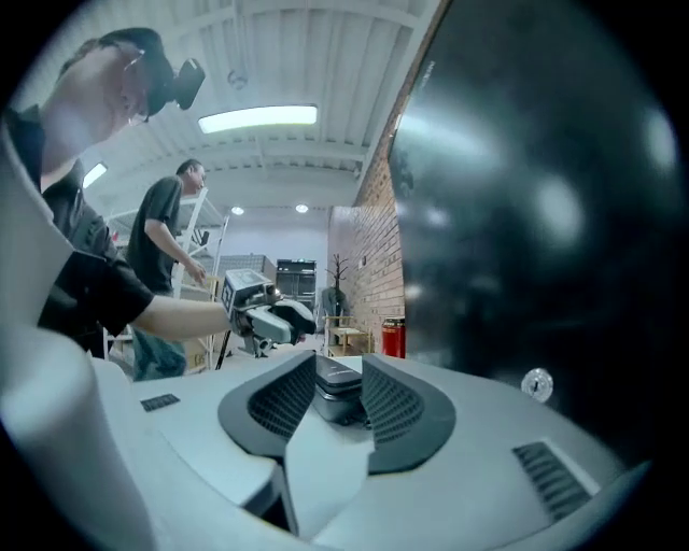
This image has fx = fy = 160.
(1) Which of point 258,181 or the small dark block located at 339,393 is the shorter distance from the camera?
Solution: small dark block located at 339,393
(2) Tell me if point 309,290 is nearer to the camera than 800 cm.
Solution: Yes.
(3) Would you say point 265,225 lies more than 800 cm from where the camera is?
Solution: No.
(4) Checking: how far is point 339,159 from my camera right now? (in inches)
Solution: 83.5
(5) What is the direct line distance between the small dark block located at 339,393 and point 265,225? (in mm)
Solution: 4711
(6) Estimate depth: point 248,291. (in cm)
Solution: 26.4
